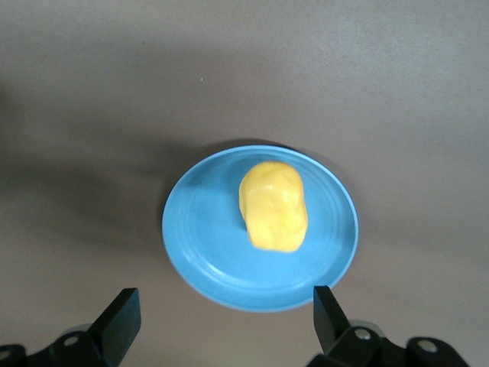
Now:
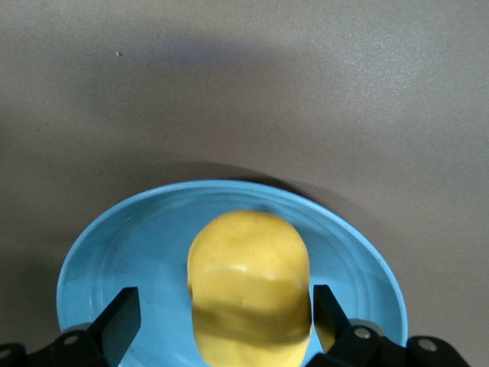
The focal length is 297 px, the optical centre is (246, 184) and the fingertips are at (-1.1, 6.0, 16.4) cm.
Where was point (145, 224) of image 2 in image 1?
[212, 173]
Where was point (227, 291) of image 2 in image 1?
[263, 199]
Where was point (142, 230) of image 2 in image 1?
[209, 177]
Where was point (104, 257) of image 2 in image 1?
[188, 194]
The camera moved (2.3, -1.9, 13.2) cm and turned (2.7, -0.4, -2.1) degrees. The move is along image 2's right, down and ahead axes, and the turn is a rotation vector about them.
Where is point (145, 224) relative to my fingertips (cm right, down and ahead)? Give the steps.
In image 1: (212, 173)
Lens distortion: small
Corrected for the turn = (212, 173) rotated by (-2.7, 0.4, 2.1) degrees = (214, 186)
Disparity in x = 214 - 145 = 69 px
Pixels from centre = 214 - 246 = -32 px
Depth = (focal length * move right - pixels from centre * move ahead) / disparity = (297 * 2.3 - (-32) * 13.2) / 69 = (683.1 - (-422.4)) / 69 = 1105.5 / 69 = 16.0 cm
Right of the camera = (x - centre x) * depth / focal length = (145 - 246) * 16.0 / 297 = -5.4 cm
Down from the camera = (y - centre y) * depth / focal length = (224 - 184) * 16.0 / 297 = 2.2 cm
Offset = (right, down, depth) - fingertips = (-5.4, 2.2, 16.0) - (-1.1, 6.0, 16.4) = (-4.3, -3.8, -0.4) cm
Between the fingers? no
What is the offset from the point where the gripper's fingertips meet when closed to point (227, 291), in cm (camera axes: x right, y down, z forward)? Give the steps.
In image 1: (263, 199)
Lens distortion: small
Corrected for the turn = (263, 199) rotated by (-2.7, 0.4, 2.1) degrees = (264, 214)
Disparity in y = 214 - 291 = -77 px
Pixels from centre = 214 - 184 = 30 px
Depth = (focal length * move down - pixels from centre * move ahead) / disparity = (297 * (-1.9) - 30 * 13.2) / (-77) = (-564.3 - 396) / (-77) = -960.3 / (-77) = 12.5 cm
Right of the camera = (x - centre x) * depth / focal length = (227 - 246) * 12.5 / 297 = -0.8 cm
Down from the camera = (y - centre y) * depth / focal length = (291 - 184) * 12.5 / 297 = 4.5 cm
Offset = (right, down, depth) - fingertips = (-0.8, 4.5, 12.5) - (-1.1, 6.0, 16.4) = (0.3, -1.5, -3.9) cm
Between the fingers? no
